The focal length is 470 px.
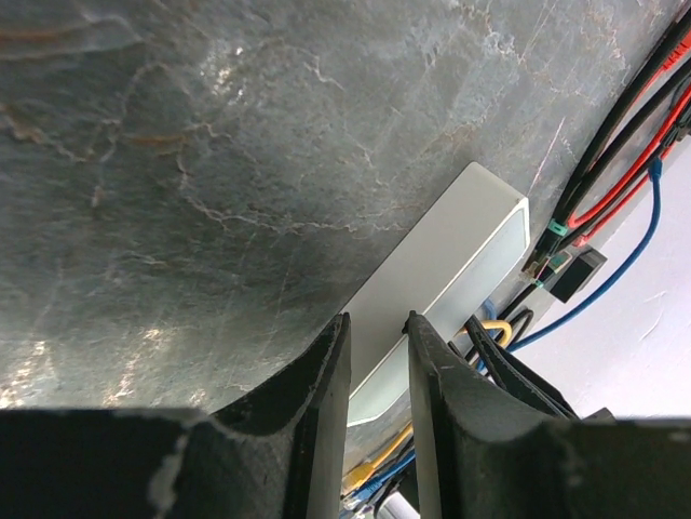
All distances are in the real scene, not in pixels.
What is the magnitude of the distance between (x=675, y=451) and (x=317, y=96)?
0.251 feet

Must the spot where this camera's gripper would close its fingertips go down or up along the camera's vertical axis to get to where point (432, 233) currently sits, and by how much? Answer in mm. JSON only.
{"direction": "up", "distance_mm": 28}

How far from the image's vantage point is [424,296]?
0.15 meters

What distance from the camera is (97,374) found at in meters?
0.10

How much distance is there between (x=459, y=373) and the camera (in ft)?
0.30

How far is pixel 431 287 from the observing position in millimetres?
150

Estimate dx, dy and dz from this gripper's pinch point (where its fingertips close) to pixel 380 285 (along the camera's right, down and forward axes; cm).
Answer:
(0.1, -1.0, 0.7)

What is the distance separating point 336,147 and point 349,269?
51 millimetres

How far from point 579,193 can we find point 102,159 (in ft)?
0.88

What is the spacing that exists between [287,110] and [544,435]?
0.07 meters

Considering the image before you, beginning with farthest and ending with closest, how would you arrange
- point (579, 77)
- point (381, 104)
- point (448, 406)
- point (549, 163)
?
point (549, 163)
point (579, 77)
point (381, 104)
point (448, 406)

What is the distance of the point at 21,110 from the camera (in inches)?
2.22

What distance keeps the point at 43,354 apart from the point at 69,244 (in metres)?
0.02

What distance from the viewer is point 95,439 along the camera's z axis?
0.110 feet

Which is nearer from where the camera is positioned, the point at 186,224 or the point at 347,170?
the point at 186,224

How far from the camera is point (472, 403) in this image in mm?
75

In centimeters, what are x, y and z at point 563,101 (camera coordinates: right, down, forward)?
(8.7, -6.3, 17.9)

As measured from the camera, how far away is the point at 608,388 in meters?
0.83

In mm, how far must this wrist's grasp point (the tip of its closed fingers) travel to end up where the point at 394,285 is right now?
13

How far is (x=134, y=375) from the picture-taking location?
0.340 feet

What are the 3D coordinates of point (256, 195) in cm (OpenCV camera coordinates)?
(-1.7, -1.2, 9.3)

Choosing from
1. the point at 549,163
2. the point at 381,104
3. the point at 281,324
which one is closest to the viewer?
the point at 381,104

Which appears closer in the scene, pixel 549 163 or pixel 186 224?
pixel 186 224

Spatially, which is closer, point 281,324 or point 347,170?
point 347,170

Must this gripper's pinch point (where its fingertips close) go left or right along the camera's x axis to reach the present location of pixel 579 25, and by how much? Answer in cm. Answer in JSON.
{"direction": "right", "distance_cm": 6.4}

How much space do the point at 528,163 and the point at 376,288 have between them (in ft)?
0.32

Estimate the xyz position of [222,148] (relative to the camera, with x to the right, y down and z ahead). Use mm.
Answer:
(-20, -18, 80)
